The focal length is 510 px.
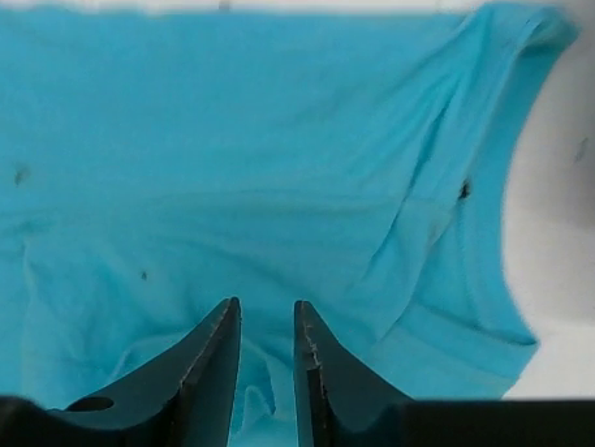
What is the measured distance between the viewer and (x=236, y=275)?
0.251m

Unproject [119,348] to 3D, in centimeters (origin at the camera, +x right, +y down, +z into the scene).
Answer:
(-9.0, 6.3, 25.2)

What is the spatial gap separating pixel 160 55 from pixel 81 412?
0.718 ft

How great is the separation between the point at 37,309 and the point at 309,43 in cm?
18.8

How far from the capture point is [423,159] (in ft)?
0.814

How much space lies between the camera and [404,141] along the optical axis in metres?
0.249

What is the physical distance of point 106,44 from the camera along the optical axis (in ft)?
0.847

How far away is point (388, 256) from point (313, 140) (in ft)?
0.221

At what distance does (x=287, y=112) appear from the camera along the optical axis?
25.3cm

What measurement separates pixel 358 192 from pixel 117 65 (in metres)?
0.136

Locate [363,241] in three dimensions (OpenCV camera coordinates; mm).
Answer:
(32, 9, 249)

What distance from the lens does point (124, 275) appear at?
0.824 ft

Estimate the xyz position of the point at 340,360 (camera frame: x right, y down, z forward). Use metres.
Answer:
(0.008, 0.027, 0.100)

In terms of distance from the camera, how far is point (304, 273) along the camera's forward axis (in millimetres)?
250

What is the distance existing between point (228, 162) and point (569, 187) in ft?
0.551

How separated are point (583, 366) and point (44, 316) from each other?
270 mm

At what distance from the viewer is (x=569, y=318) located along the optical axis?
252mm

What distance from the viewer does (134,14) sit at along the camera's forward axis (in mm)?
261
